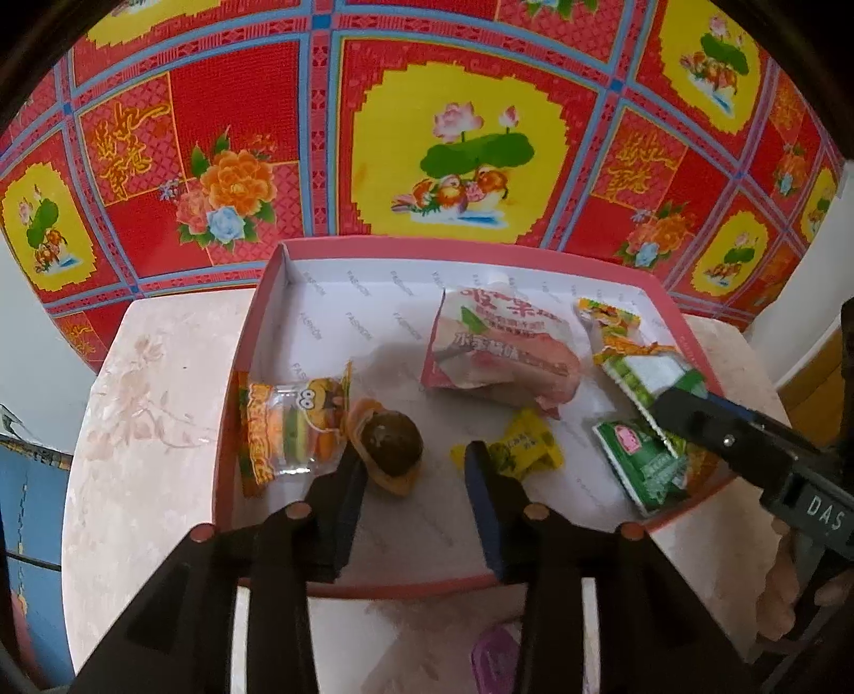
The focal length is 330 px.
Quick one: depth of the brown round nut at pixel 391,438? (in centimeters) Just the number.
11.3

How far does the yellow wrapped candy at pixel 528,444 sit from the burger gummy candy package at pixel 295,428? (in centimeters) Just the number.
9.4

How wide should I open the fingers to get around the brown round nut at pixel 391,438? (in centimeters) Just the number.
2.0

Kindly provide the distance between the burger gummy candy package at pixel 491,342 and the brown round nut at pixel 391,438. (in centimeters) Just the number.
5.8

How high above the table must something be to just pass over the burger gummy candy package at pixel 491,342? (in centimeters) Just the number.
3.5

